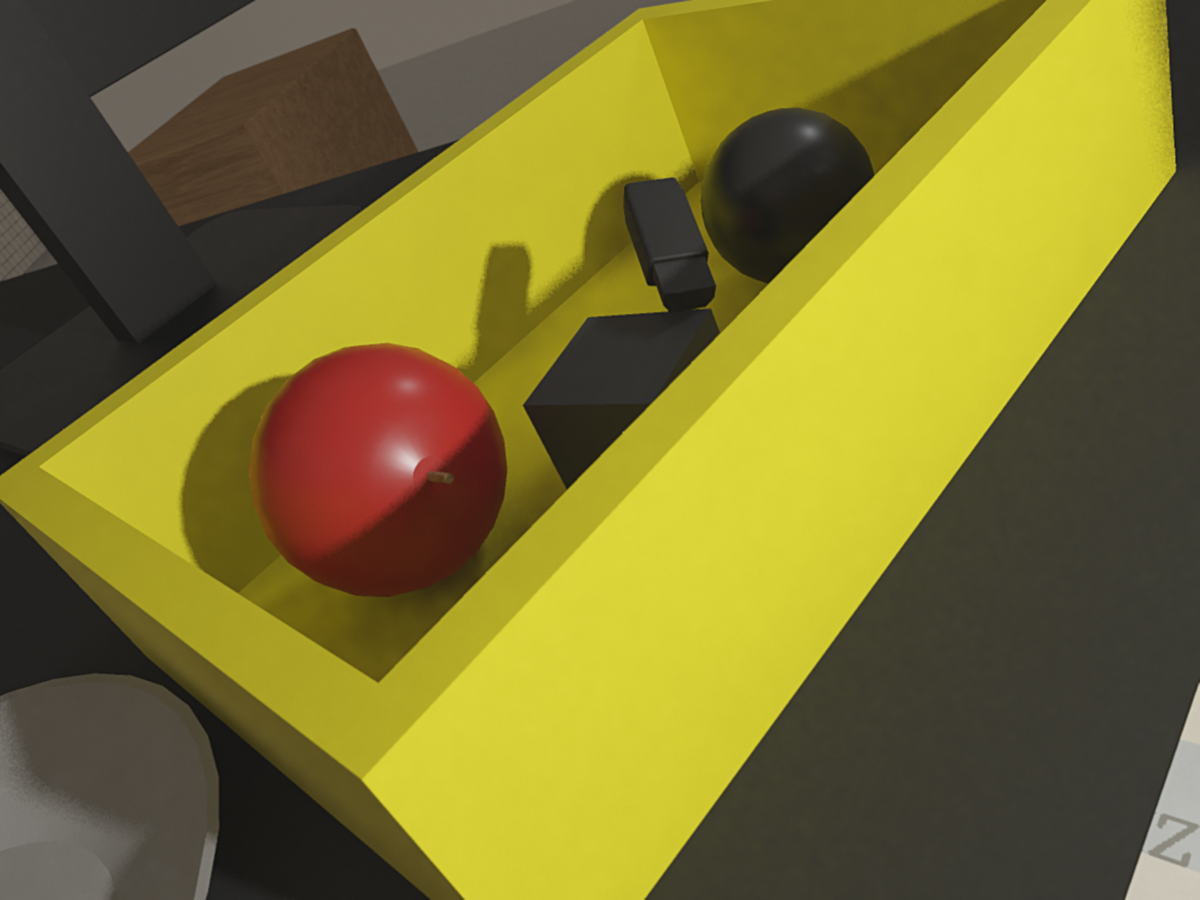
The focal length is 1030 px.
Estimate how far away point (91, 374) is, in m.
0.531
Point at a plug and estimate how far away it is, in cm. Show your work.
Pixel: (668, 243)
Edges: (637, 255), (700, 233)
Size in pixels = √((700 − 637)² + (255 − 233)²) = 67 px
Actual size ≈ 1.9 cm
Depth = focal length × actual size ÷ size in pixels = 1030 × 1.9 ÷ 67 = 29.2 cm
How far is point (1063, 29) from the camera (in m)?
0.255
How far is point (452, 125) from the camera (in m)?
3.989
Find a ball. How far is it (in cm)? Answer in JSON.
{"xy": [779, 187], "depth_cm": 31.3}
